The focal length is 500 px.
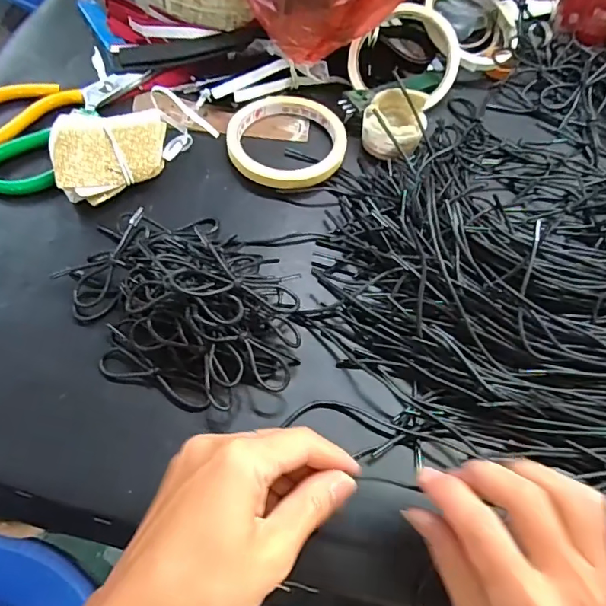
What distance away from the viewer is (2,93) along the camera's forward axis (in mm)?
396

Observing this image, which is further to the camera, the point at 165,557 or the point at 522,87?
the point at 522,87

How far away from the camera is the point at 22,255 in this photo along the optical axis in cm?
35.4

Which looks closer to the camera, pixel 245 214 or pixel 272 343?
pixel 272 343

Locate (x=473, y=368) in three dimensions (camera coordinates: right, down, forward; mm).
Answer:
(104, 40, 302)

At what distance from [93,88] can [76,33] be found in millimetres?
89

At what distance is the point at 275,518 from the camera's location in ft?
0.709

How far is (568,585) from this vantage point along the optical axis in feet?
0.674

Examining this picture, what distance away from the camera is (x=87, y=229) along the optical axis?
14.29 inches

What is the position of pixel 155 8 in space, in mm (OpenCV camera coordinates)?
(-128, -256, 431)

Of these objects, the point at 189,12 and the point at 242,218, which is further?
the point at 189,12

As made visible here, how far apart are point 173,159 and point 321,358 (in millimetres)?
199

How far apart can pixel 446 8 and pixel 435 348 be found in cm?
33.8

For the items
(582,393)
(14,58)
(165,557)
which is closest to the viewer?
(165,557)

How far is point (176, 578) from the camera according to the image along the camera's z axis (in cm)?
18.3

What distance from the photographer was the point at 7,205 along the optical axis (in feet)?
1.202

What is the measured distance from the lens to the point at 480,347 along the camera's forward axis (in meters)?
0.309

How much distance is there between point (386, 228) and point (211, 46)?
0.233m

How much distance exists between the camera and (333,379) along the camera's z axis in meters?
0.325

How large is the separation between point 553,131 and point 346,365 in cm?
28.9

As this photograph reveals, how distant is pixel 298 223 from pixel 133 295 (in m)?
0.137

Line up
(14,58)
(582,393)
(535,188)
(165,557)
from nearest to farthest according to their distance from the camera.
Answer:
(165,557), (582,393), (535,188), (14,58)

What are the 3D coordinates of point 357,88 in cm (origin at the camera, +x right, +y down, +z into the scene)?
(4.6, -18.2, 42.2)
